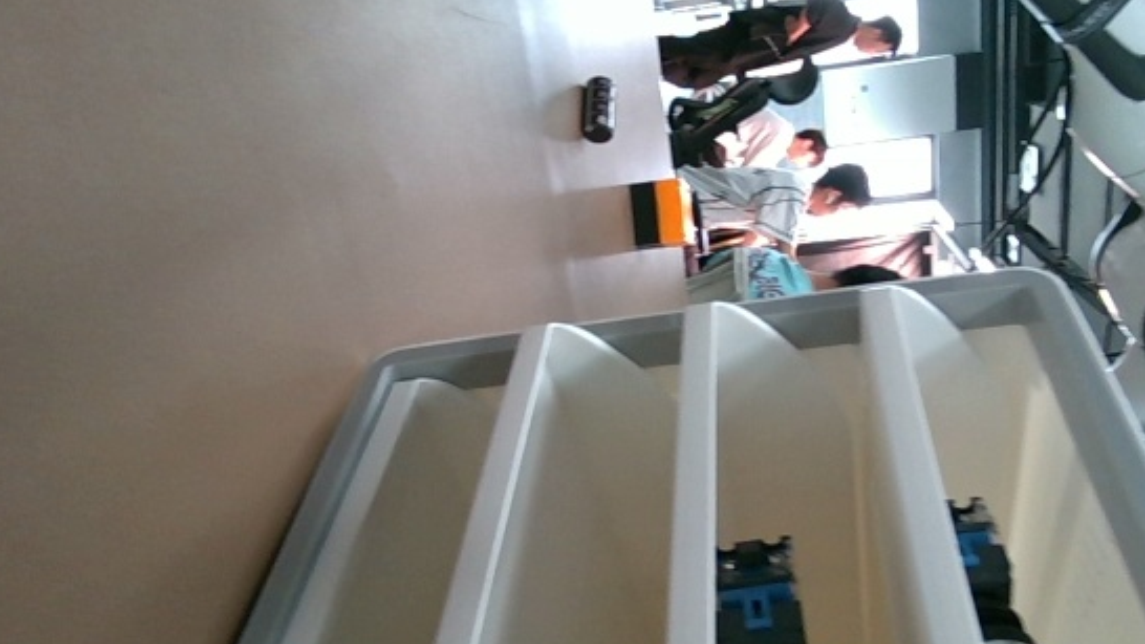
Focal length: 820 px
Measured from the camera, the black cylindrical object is 80 centimeters away.
